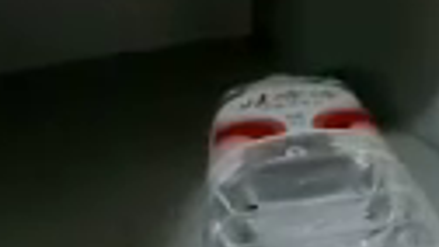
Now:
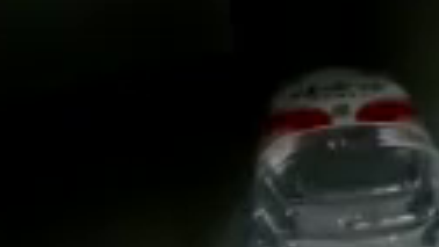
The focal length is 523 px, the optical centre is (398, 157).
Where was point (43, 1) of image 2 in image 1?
out of view
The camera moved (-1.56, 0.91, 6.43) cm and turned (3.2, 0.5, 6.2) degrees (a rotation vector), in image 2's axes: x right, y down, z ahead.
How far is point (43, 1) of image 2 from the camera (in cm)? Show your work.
In image 1: out of view, so can't triangulate
Estimated depth: about 34.5 cm
